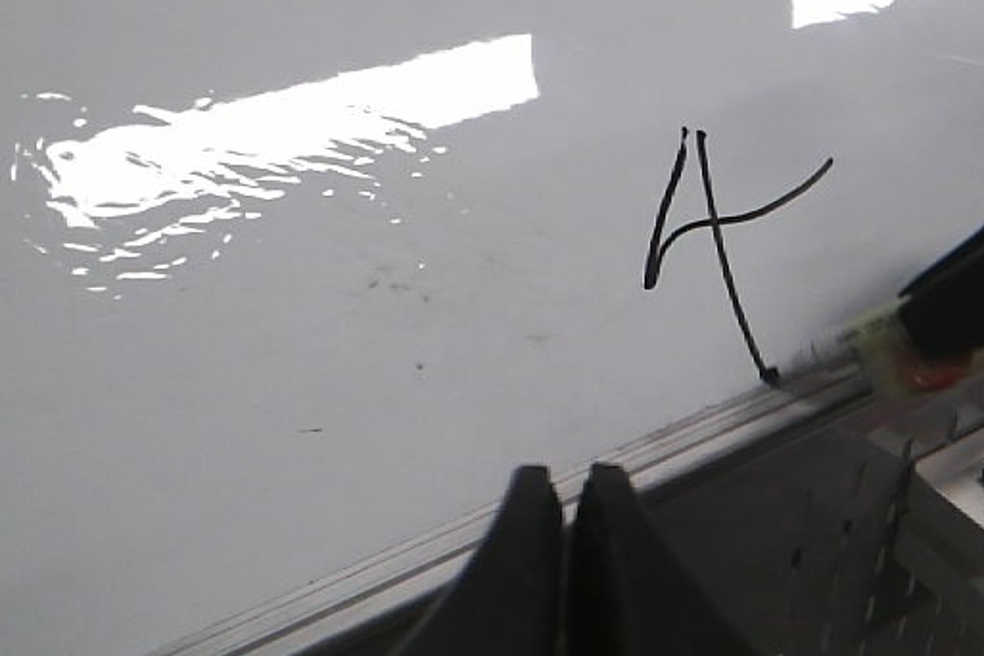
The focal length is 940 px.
(1) How far should you strafe to line up with the whiteboard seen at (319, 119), in millimetres? Just the number. Count left as positive.
Solution: 87
(2) How far past the fingertips, in the pointing direction, is the whiteboard, in millimetres? Just the number.
Solution: 245
